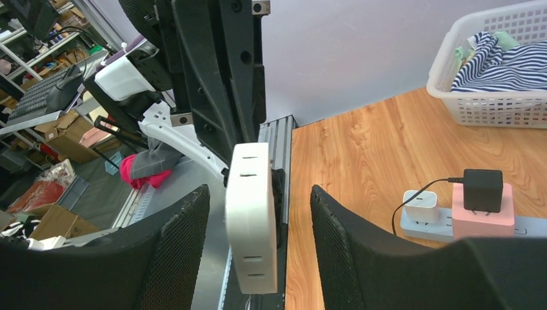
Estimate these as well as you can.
Please estimate how far the pink cube socket lies ahead of the gripper tips along its pointing axis. (Unit: centimeters) Answer: It's 6.6 cm.
Am I, at my fingertips, closer than 8 cm to the white adapter seen at (249, 190)? Return a boolean. Answer: True
Is the plug seen at (483, 181) less than 20 cm from where the fingers end? Return a boolean. Answer: False
What's the horizontal offset of the pink cube socket from the tool tip in this view? (Unit: centimeters) Answer: That's 24.7 cm right.
